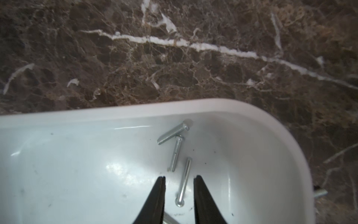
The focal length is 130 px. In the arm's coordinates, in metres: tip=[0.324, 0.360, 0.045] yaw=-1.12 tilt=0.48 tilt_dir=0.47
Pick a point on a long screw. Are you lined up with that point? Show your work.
Long screw: at (184, 180)
Spot straight below the gripper: (178, 168)
Error right in the picture: about 0.005 m
Error up in the picture: about -0.012 m
Picture right, in the arm's axes = (cos(yaw), sin(yaw)) = (cos(-1.12), sin(-1.12)) = (0.436, -0.900)
Picture up, in the arm's axes = (-sin(yaw), cos(yaw)) = (0.900, 0.436)
Move = error right * picture right + error up * picture up = 0.005 * (0.436, -0.900) + (-0.012) * (0.900, 0.436) = (-0.009, -0.010) m
Goal = tip + move = (0.324, 0.360) + (-0.009, -0.010) = (0.315, 0.350) m
Length of the move = sqrt((-0.009)^2 + (-0.010)^2) = 0.013 m
Lined up (within 0.02 m)? 0.013 < 0.02, so yes
